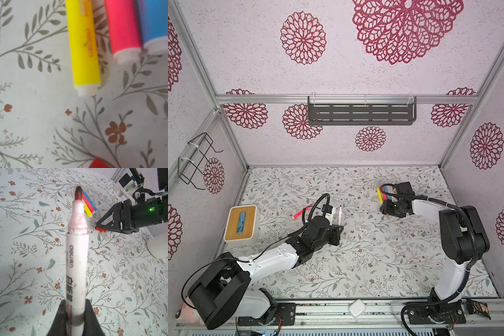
Q1. What's the 3D distance the yellow plastic pen seen at (84, 17) to the spot at pixel (130, 63) (cm)? A rough figure will do.
A1. 3 centimeters

Q2. Find the distance between the yellow plastic pen seen at (84, 17) and the camera. Use cm. A rough figure will do.
A2. 10 centimeters

Q3. How far does the spot at pixel (130, 63) lie from the point of view of this shot (cm)? A rough figure will do.
A3. 10 centimeters

Q4. Camera-to-spot at pixel (80, 112) range (cm)? A rough figure will do.
A4. 12 centimeters

